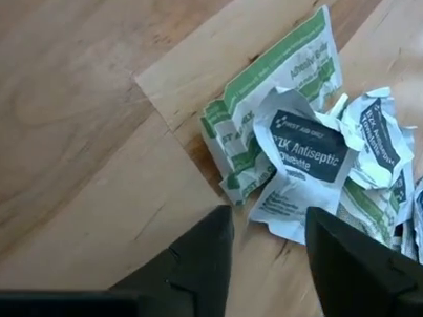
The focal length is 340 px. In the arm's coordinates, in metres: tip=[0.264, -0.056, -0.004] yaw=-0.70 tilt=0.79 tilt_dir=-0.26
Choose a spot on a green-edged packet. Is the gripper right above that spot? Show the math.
Green-edged packet: pixel (263, 87)
Going straight down, the gripper lands at: (256, 220)
Error right in the image ≈ 0.000 m
Error up in the image ≈ 0.043 m
Image right, in the arm's axes = (cos(yaw), sin(yaw)) = (cos(-0.70), sin(-0.70)) = (0.765, -0.644)
Image up, in the arm's axes = (-sin(yaw), cos(yaw)) = (0.644, 0.765)
Move = error right × image right + error up × image up = 0.000 × (0.765, -0.644) + 0.043 × (0.644, 0.765) = (0.028, 0.033) m
Target = tip + move = (0.264, -0.056) + (0.028, 0.033) = (0.292, -0.023) m
Distance to move = √(0.028² + 0.033²) = 0.043 m
Lined up (within 0.02 m)? 0.043 ≥ 0.02, so no
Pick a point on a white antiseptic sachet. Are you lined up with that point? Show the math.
White antiseptic sachet: pixel (301, 155)
Going straight down, the gripper lands at: (256, 220)
Error right in the image ≈ 0.019 m
Error up in the image ≈ 0.021 m
Image right, in the arm's axes = (cos(yaw), sin(yaw)) = (cos(-0.70), sin(-0.70)) = (0.765, -0.644)
Image up, in the arm's axes = (-sin(yaw), cos(yaw)) = (0.644, 0.765)
Move = error right × image right + error up × image up = 0.019 × (0.765, -0.644) + 0.021 × (0.644, 0.765) = (0.028, 0.004) m
Target = tip + move = (0.264, -0.056) + (0.028, 0.004) = (0.292, -0.052) m
Distance to move = √(0.028² + 0.004²) = 0.028 m
Lined up (within 0.02 m)? 0.028 ≥ 0.02, so no
